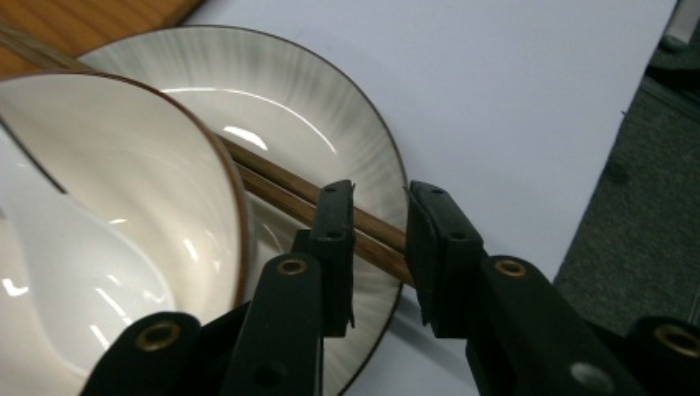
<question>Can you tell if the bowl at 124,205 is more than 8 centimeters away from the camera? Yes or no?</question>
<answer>Yes.</answer>
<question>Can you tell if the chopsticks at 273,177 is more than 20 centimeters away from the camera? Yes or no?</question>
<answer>No.</answer>
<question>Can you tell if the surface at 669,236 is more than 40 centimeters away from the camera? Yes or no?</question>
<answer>Yes.</answer>
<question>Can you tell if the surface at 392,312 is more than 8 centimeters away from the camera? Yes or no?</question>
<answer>Yes.</answer>
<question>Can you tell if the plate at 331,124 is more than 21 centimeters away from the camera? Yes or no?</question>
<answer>No.</answer>
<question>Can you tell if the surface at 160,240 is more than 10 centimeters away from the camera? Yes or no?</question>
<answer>Yes.</answer>
